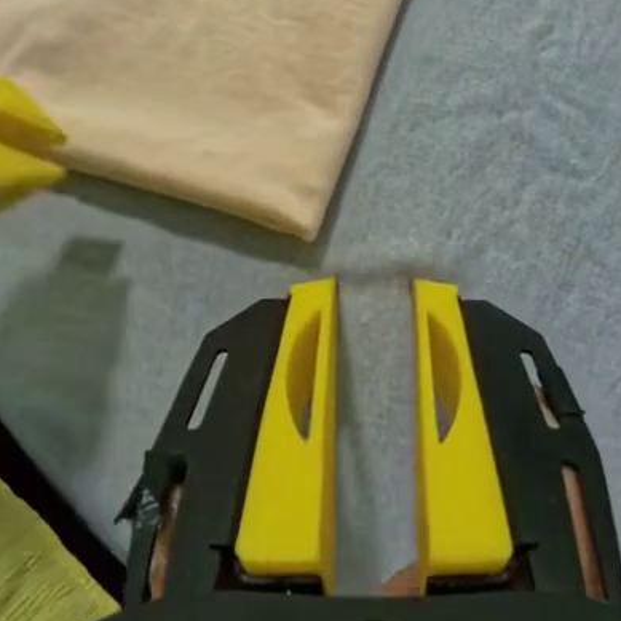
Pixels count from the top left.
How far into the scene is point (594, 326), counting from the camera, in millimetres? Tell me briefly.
From the lens, point (594, 326) is about 202 mm away.
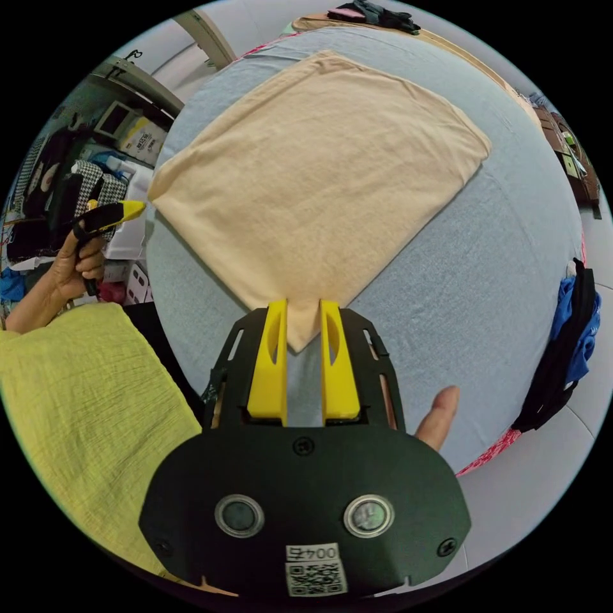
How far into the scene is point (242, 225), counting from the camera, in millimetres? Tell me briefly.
From the lens, point (242, 225) is about 193 mm away.
